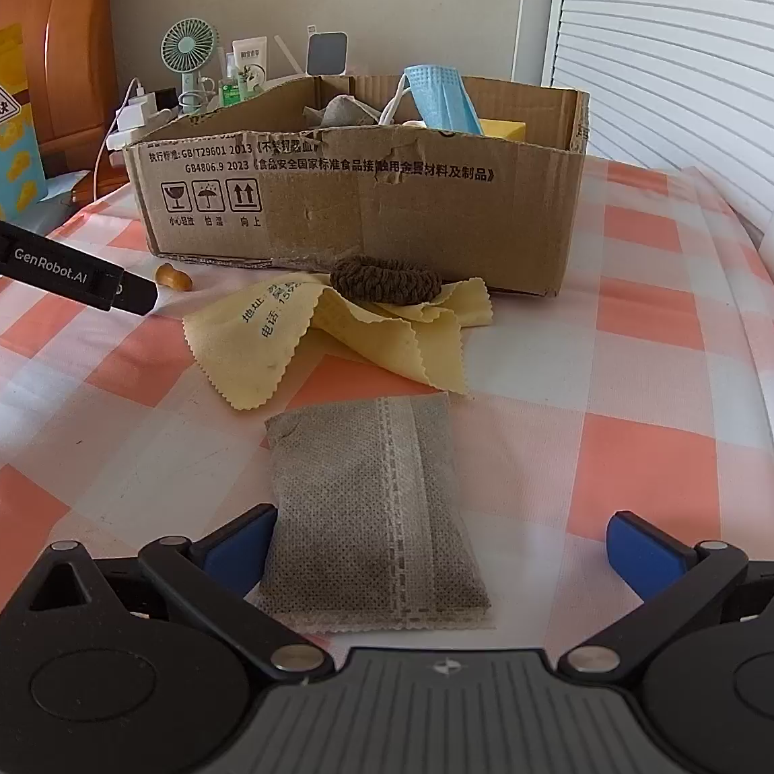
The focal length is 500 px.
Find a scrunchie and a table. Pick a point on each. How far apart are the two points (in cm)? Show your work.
Scrunchie: at (387, 280), depth: about 20.5 cm
Table: at (666, 407), depth: about 19.3 cm
Gap in the image plane: about 12.7 cm
Depth gap = 20.5 - 19.3 = 1.2 cm
Straight-line distance = sqrt(gap in the image plane^2 + depth gap^2) = sqrt(12.7^2 + 1.2^2) = 12.8 cm
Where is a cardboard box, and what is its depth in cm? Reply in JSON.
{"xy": [357, 205], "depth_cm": 22.1}
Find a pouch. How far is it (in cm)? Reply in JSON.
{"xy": [373, 515], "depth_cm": 13.6}
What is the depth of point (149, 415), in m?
0.18
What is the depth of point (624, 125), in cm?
60.4
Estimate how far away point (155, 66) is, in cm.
73.4
